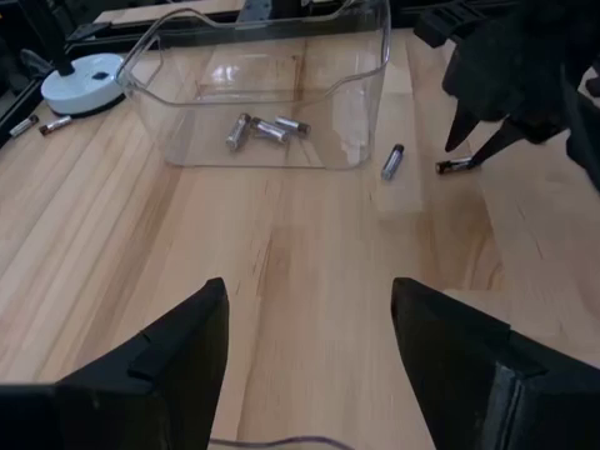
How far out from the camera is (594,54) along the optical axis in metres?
0.266

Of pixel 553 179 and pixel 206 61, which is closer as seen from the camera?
pixel 553 179

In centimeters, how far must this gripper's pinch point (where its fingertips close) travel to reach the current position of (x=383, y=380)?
19.3

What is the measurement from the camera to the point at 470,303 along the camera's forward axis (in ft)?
1.008

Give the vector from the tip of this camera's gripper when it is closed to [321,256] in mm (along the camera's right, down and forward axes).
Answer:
(17, 7, 236)

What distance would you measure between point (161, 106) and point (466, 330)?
364mm

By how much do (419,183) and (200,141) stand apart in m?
0.218

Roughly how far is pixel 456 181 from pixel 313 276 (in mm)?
167

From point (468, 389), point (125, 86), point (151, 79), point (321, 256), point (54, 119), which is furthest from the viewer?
point (54, 119)

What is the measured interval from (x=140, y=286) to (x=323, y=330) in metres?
0.162

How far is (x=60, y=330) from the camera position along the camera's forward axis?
320mm

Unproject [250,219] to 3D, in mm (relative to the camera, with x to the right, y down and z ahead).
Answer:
(-47, -5, 381)

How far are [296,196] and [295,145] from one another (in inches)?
1.96

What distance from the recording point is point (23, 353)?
309 mm

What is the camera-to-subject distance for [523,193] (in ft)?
1.218

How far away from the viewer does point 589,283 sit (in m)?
0.310

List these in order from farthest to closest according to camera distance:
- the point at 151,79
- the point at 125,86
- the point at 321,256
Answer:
the point at 151,79
the point at 125,86
the point at 321,256

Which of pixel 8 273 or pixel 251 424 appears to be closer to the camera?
pixel 251 424

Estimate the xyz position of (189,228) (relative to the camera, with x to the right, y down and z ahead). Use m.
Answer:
(-0.106, 0.003, 0.381)

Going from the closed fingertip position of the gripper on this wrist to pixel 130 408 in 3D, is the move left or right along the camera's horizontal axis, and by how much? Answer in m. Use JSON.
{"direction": "left", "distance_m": 0.022}

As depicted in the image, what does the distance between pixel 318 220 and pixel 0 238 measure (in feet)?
1.083

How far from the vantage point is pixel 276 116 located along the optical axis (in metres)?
0.367

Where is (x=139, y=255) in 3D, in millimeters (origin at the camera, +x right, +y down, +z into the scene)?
(-149, 28, 364)

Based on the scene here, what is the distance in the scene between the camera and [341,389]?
0.899 ft

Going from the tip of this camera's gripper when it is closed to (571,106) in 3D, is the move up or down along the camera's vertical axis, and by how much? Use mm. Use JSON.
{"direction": "up", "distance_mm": 94}

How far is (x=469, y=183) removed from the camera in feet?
1.265

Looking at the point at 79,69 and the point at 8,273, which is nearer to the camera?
the point at 8,273
